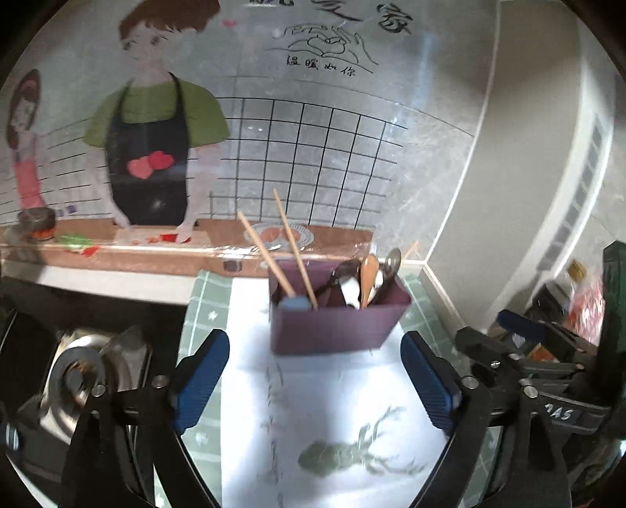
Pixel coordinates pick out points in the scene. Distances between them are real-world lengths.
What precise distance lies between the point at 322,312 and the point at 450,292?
0.923 feet

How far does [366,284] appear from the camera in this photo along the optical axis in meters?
0.334

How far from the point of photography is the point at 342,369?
321 millimetres

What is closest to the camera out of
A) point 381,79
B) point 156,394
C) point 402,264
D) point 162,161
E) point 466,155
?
point 156,394

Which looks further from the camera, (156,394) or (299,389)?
(299,389)

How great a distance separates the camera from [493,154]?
0.284 meters

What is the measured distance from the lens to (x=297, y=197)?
0.362 metres

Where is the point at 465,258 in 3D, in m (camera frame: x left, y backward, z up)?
(-0.271, -0.368, 0.011)

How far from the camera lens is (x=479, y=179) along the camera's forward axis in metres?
0.327

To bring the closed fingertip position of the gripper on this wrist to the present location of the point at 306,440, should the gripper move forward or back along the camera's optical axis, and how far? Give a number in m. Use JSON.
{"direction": "forward", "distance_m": 0.102}

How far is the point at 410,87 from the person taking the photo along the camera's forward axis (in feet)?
0.860

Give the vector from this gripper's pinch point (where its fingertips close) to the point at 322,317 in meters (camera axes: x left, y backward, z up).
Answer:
(-0.011, -0.147, -0.027)

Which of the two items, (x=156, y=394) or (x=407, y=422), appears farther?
(x=407, y=422)

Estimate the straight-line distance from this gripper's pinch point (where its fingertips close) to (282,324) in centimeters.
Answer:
15.5

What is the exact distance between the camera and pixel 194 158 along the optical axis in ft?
0.966

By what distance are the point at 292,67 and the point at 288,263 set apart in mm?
271

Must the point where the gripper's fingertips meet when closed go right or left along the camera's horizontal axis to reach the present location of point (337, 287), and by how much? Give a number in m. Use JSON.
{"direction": "right", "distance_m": 0.034}

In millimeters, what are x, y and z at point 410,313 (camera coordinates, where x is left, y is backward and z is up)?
(-181, -420, -93)

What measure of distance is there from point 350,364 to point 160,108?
1.530ft

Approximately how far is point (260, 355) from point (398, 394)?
207 mm

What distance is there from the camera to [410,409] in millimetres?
279

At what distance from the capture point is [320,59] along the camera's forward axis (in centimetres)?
23.2

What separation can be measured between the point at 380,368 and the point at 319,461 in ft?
0.556

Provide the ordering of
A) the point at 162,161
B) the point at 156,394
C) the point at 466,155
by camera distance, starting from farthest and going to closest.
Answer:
the point at 466,155
the point at 162,161
the point at 156,394

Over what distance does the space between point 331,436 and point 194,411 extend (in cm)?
24.1

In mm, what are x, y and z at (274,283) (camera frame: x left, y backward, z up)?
(48, -290, -24)
